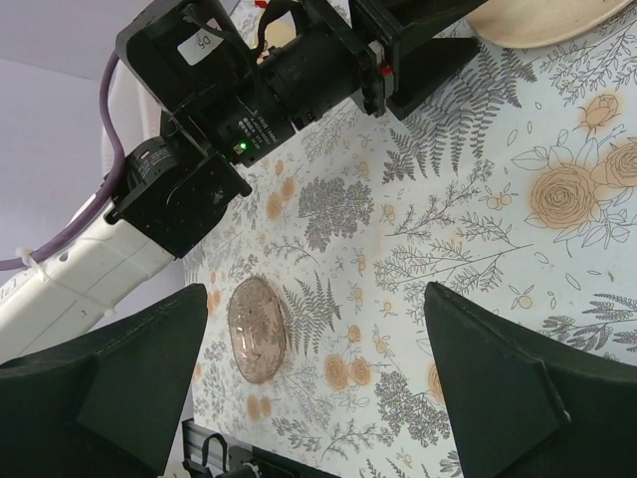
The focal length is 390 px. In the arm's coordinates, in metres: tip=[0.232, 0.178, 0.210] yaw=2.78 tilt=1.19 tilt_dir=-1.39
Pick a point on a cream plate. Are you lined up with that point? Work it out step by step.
Cream plate: at (512, 24)
Spot straight below the gripper: (545, 279)
Gap right in the picture ≈ -0.015 m
Gap up in the picture ≈ 0.188 m
Picture right, in the arm's axes = (cos(yaw), sin(yaw)) = (cos(2.78), sin(2.78)) = (-0.935, 0.354)
Picture up, in the arm's axes = (-sin(yaw), cos(yaw)) = (-0.354, -0.935)
Move = gap right * picture right + gap up * picture up = -0.015 * (-0.935, 0.354) + 0.188 * (-0.354, -0.935) = (-0.053, -0.181) m
New position = tip + move = (0.232, 0.178) + (-0.053, -0.181) = (0.179, -0.003) m
Distance to move = sqrt((-0.053)^2 + (-0.181)^2) = 0.189 m
Lined up (within 0.02 m)? 0.189 >= 0.02, so no
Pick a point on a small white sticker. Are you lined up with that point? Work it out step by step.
Small white sticker: at (202, 44)
Spot straight below the gripper: (545, 279)
Gap right in the picture ≈ -0.099 m
Gap up in the picture ≈ 0.140 m
Picture right, in the arm's axes = (cos(yaw), sin(yaw)) = (cos(2.78), sin(2.78)) = (-0.935, 0.354)
Picture up, in the arm's axes = (-sin(yaw), cos(yaw)) = (-0.354, -0.935)
Move = gap right * picture right + gap up * picture up = -0.099 * (-0.935, 0.354) + 0.140 * (-0.354, -0.935) = (0.043, -0.166) m
New position = tip + move = (0.232, 0.178) + (0.043, -0.166) = (0.275, 0.012) m
Distance to move = sqrt(0.043^2 + (-0.166)^2) = 0.171 m
Lined up (within 0.02 m)? 0.171 >= 0.02, so no
